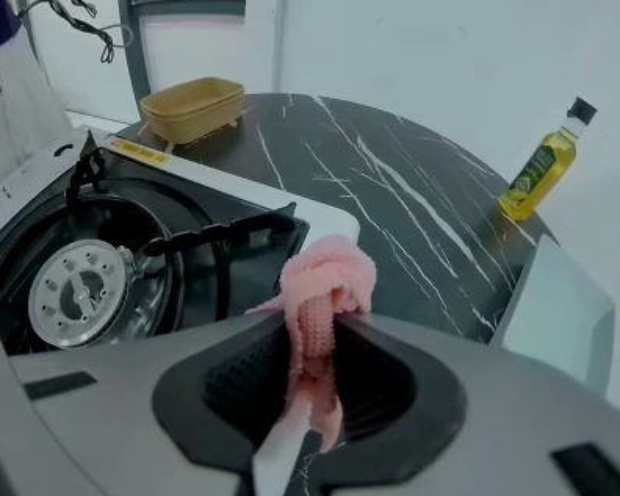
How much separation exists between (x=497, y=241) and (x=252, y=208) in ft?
1.07

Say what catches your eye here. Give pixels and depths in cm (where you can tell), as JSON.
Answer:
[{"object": "pink cloth", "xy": [331, 276], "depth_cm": 10.1}, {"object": "round burner", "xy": [82, 283]}]

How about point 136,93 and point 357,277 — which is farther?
point 136,93

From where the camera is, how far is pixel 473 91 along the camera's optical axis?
53.5cm

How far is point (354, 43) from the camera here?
534mm

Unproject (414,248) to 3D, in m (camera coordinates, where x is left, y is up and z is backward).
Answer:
(-0.120, -0.003, -0.263)

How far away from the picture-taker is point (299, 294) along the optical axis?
101 mm

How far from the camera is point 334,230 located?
0.515 feet

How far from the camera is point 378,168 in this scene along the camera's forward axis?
34.3 centimetres

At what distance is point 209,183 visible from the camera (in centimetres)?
16.5

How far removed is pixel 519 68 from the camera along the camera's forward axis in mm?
423

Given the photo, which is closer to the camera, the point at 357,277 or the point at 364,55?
the point at 357,277

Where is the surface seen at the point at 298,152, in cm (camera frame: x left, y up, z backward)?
(1.9, 14.5, -34.0)

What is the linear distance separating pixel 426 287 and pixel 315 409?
17.5 cm

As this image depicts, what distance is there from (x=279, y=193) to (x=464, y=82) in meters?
0.76

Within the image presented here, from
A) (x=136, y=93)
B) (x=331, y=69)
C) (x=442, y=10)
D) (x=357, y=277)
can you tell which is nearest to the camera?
(x=357, y=277)

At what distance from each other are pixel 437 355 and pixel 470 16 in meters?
0.83

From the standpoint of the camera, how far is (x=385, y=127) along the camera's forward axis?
42.9 centimetres
